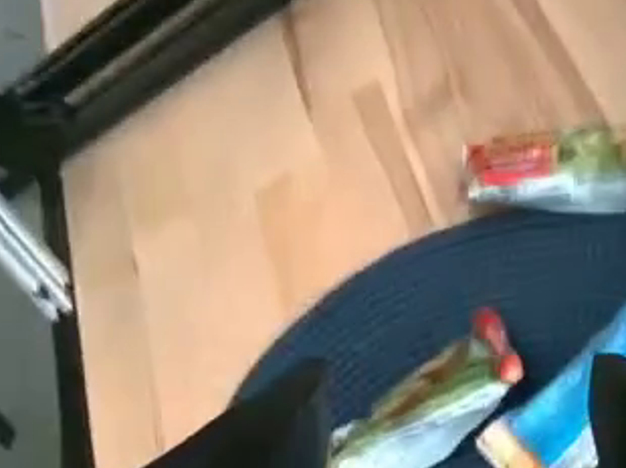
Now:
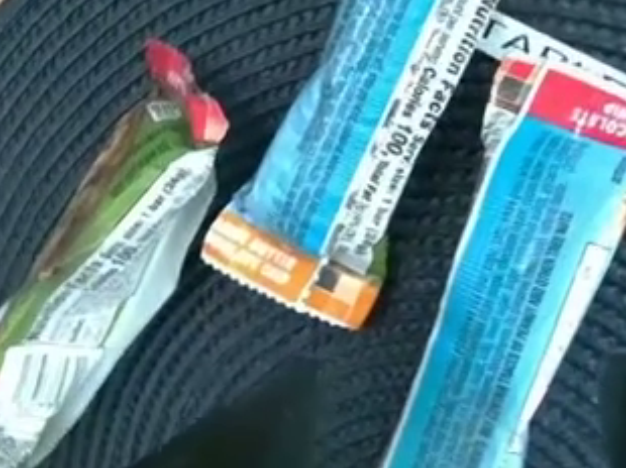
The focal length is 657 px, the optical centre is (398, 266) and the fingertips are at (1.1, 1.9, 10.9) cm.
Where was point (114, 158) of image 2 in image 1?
[445, 368]
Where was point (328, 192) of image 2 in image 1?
[567, 433]
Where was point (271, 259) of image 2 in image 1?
[519, 459]
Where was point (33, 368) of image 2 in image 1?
out of view
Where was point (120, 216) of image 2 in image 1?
[442, 406]
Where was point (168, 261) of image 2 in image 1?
[450, 436]
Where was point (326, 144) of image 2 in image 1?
[576, 405]
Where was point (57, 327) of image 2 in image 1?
[372, 455]
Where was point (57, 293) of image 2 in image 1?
[385, 436]
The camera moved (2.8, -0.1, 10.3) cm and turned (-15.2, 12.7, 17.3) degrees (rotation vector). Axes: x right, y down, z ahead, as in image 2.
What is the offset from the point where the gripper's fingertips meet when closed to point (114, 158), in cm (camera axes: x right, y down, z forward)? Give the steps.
In image 1: (445, 368)
Lens distortion: small
Corrected for the turn = (445, 368) rotated by (15.2, -12.7, -17.3) degrees = (302, 198)
Disparity in x = 302 − 114 = 188 px
Pixels from centre = 302 − 398 = -96 px
Depth = (focal length × move right − pixels from centre × move ahead) / disparity = (657 × 2.8 − (-96) × 10.3) / 188 = (1839.6 − (-988.8)) / 188 = 2828.4 / 188 = 15.0 cm
Right of the camera = (x − centre x) × depth / focal length = (114 − 398) × 15.0 / 657 = -6.5 cm
Down from the camera = (y − centre y) × depth / focal length = (158 − 266) × 15.0 / 657 = -2.5 cm
Offset = (right, down, depth) − fingertips = (-6.5, -2.5, 15.0) − (1.1, 1.9, 10.9) = (-7.6, -4.4, 4.1) cm
Between the fingers? no
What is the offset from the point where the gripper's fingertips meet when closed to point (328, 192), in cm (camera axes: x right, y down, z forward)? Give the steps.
In image 1: (567, 433)
Lens distortion: small
Corrected for the turn = (567, 433) rotated by (15.2, -12.7, -17.3) degrees = (431, 222)
Disparity in x = 431 − 328 = 103 px
Pixels from centre = 431 − 398 = 33 px
Depth = (focal length × move right − pixels from centre × move ahead) / disparity = (657 × 2.8 − 33 × 10.3) / 103 = (1839.6 − 339.9) / 103 = 1499.7 / 103 = 14.6 cm
Right of the camera = (x − centre x) × depth / focal length = (328 − 398) × 14.6 / 657 = -1.6 cm
Down from the camera = (y − centre y) × depth / focal length = (192 − 266) × 14.6 / 657 = -1.6 cm
Offset = (right, down, depth) − fingertips = (-1.6, -1.6, 14.6) − (1.1, 1.9, 10.9) = (-2.7, -3.5, 3.7) cm
Between the fingers? no
